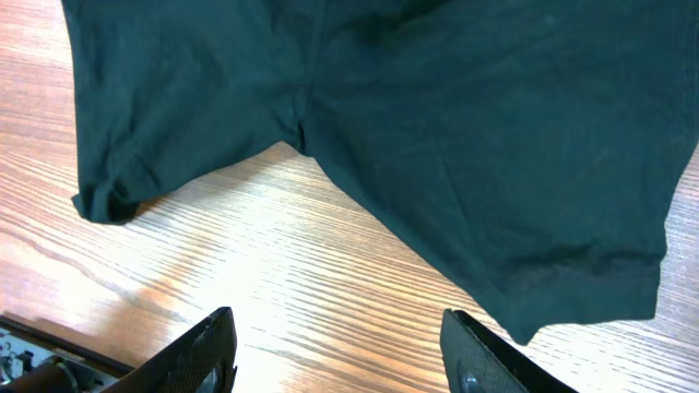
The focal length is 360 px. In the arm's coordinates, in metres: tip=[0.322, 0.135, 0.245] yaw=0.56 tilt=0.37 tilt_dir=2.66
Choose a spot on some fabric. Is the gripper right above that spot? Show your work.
Fabric: pixel (492, 115)
Spot straight below the gripper: (397, 207)
Error right in the image: about 0.078 m
Error up in the image: about 0.081 m
Image right, in the arm's axes = (cos(yaw), sin(yaw)) = (cos(0.56), sin(0.56)) = (0.847, 0.531)
Image up, in the arm's axes = (-sin(yaw), cos(yaw)) = (-0.531, 0.847)
Move = error right * image right + error up * image up = 0.078 * (0.847, 0.531) + 0.081 * (-0.531, 0.847) = (0.023, 0.110) m
Goal = tip + move = (0.322, 0.135) + (0.023, 0.110) = (0.345, 0.245) m
Distance to move = sqrt(0.023^2 + 0.110^2) = 0.112 m
Lined up (within 0.02 m)? 0.112 >= 0.02, so no
